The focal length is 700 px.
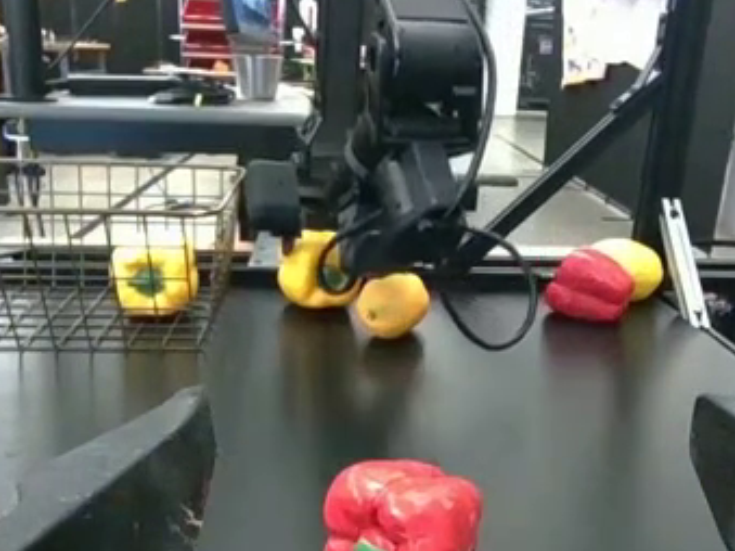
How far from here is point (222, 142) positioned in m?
1.01

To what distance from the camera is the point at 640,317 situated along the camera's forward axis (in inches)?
27.18

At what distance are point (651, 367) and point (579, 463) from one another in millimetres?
181

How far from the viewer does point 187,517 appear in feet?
0.31

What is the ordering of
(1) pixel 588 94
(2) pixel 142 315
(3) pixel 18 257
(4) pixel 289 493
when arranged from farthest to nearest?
1. (1) pixel 588 94
2. (3) pixel 18 257
3. (2) pixel 142 315
4. (4) pixel 289 493

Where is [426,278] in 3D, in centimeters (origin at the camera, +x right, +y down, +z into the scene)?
(6.3, 0.4, 75.5)

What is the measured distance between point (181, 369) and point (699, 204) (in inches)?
143.88

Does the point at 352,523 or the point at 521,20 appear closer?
the point at 352,523

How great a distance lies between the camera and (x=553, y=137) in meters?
4.57

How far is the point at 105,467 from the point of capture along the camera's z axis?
0.257 ft

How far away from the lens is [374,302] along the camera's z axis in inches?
23.98

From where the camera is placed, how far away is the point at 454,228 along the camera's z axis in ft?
1.65

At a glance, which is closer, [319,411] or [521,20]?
[319,411]

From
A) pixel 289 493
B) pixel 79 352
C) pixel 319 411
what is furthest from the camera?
pixel 79 352

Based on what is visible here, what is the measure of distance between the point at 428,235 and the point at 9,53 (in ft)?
2.67

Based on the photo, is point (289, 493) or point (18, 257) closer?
point (289, 493)

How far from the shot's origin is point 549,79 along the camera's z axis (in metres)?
4.66

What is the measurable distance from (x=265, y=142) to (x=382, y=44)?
22.45 inches

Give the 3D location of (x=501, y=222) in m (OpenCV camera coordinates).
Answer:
(0.145, -0.057, 0.751)

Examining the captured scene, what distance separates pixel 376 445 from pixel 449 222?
6.42 inches

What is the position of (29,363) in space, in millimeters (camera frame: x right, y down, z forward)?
(-254, 66, 534)

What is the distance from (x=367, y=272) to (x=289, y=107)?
1.861ft

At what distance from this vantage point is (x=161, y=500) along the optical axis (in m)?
0.09
